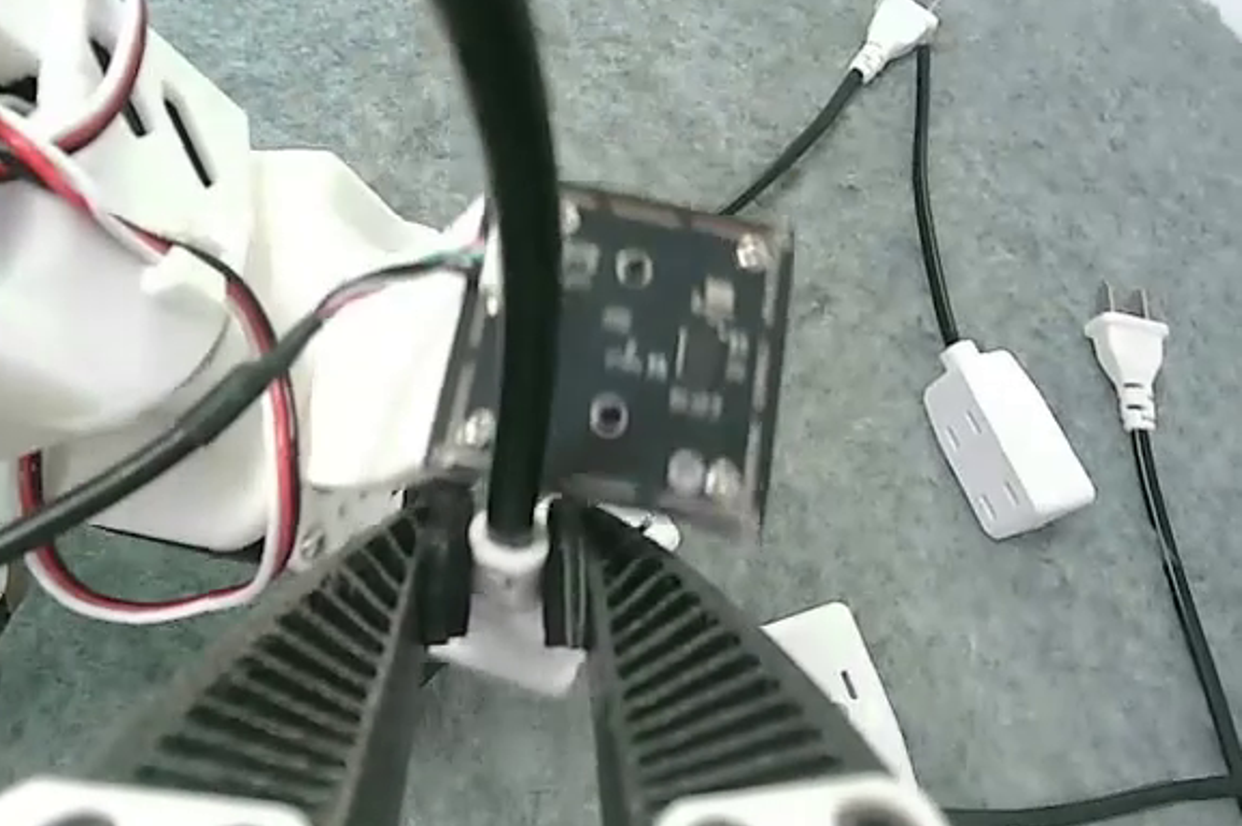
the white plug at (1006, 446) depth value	276 millimetres
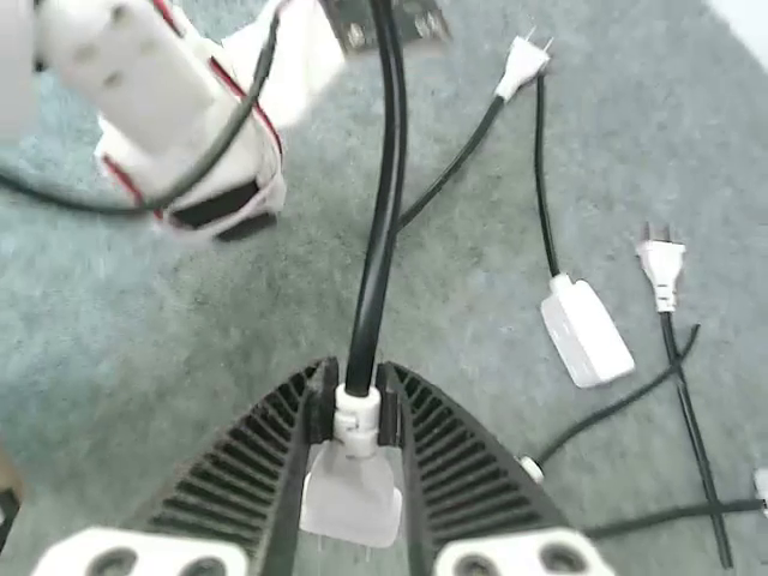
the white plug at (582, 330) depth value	267 millimetres
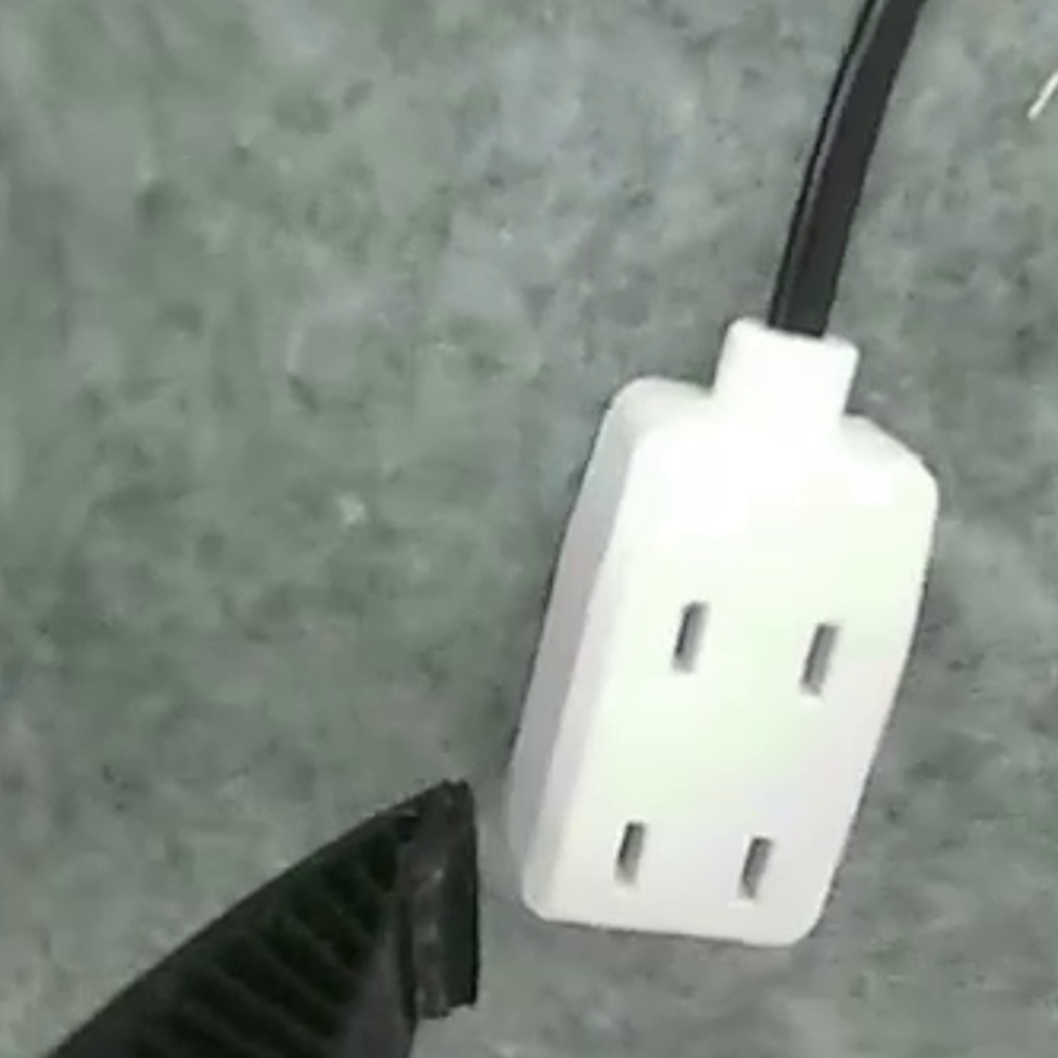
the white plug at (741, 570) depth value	124 millimetres
